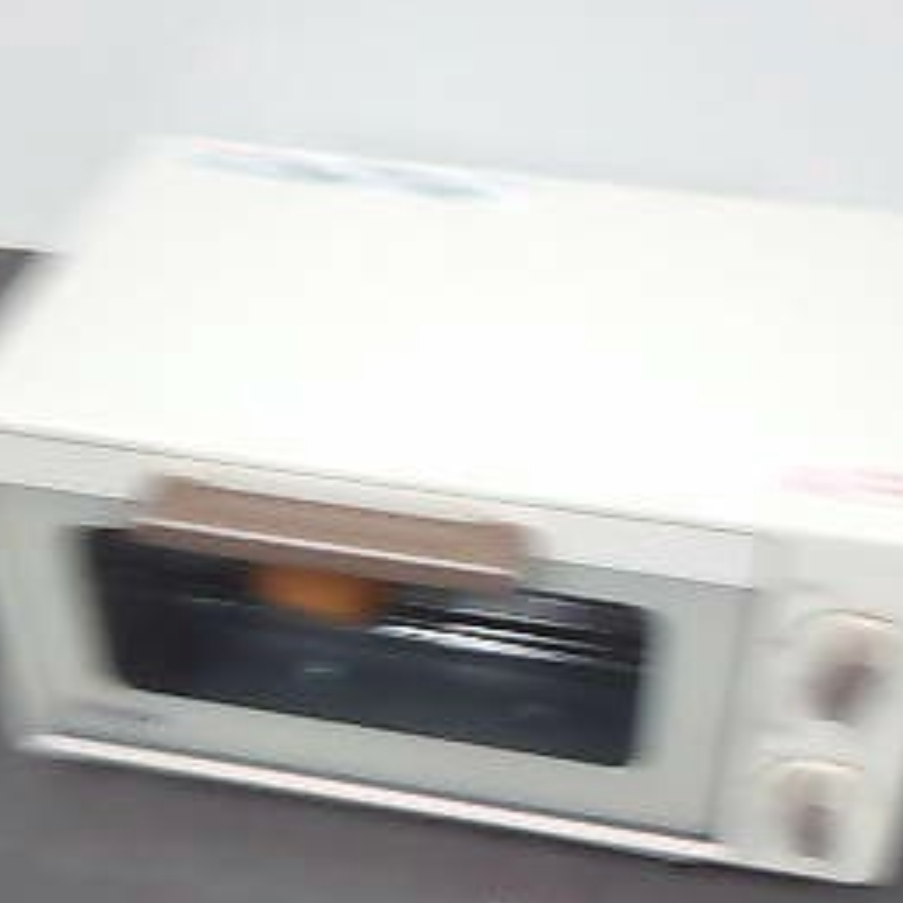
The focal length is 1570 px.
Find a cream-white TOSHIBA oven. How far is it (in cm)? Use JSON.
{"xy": [554, 505], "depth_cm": 51.6}
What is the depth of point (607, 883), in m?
0.658
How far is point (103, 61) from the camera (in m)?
0.882
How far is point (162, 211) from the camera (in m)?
0.636
